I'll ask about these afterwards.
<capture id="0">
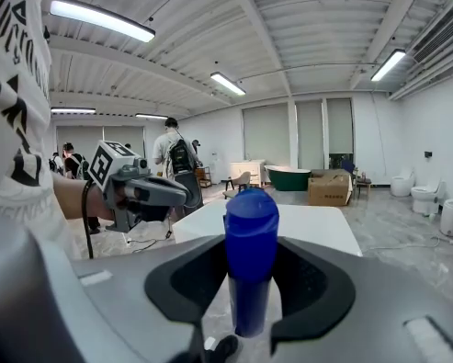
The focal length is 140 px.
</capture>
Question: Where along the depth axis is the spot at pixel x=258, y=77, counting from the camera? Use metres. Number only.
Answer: 2.78

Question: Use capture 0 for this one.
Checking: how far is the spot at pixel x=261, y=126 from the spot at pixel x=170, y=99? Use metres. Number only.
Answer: 3.12

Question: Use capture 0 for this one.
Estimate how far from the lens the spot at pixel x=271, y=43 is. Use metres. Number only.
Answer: 1.40

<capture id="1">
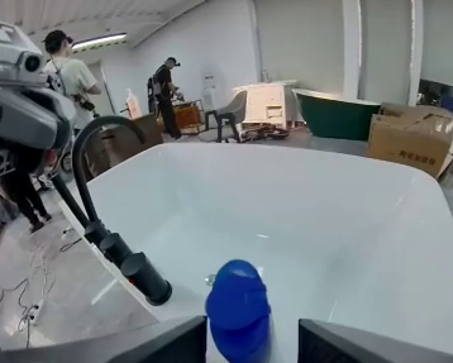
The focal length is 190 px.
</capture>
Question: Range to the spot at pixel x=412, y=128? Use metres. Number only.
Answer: 1.27

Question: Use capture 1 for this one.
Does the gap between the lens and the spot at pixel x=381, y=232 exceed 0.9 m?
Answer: No

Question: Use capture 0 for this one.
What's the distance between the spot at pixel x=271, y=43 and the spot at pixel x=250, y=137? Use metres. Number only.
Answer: 3.24

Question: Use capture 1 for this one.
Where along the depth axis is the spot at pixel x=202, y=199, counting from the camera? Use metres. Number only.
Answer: 1.17

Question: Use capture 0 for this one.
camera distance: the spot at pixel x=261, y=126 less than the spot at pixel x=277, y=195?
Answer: No

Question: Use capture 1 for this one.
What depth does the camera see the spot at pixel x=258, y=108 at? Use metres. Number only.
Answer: 3.46

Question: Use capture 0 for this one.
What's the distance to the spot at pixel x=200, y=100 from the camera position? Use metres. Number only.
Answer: 4.39

